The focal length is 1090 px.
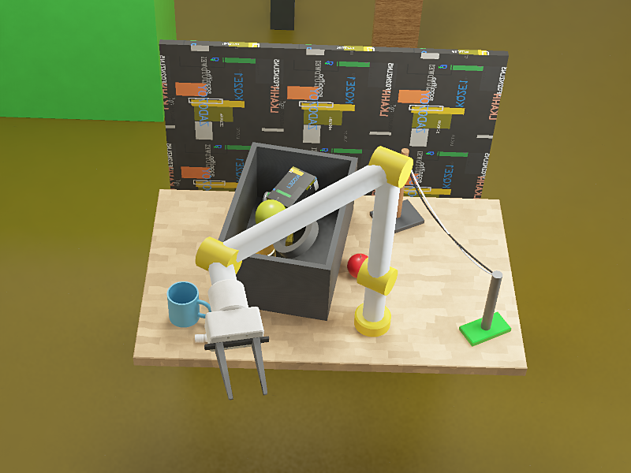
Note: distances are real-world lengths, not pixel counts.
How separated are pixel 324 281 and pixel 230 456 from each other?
0.921 m

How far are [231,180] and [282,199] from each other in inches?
21.43

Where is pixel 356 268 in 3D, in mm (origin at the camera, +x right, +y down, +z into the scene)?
(95, 75, 2545)

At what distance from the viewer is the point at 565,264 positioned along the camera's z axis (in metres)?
3.685

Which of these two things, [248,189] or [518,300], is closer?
[248,189]

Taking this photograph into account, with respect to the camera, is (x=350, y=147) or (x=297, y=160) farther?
(x=350, y=147)

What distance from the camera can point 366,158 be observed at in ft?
9.936

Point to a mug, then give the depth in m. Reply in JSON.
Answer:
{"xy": [184, 304], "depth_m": 2.402}

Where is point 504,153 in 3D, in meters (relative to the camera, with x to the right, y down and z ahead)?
(0.707, -0.312, 4.082)

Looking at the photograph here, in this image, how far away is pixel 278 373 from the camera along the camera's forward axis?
3316 mm

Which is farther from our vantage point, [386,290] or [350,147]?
[350,147]

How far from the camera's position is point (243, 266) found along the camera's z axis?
2.409m

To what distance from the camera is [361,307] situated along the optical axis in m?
2.473

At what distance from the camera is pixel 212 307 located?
201.6cm

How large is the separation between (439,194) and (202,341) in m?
0.994

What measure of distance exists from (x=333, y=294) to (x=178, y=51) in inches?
29.87

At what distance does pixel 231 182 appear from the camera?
309.4 centimetres

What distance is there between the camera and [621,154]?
4103 millimetres
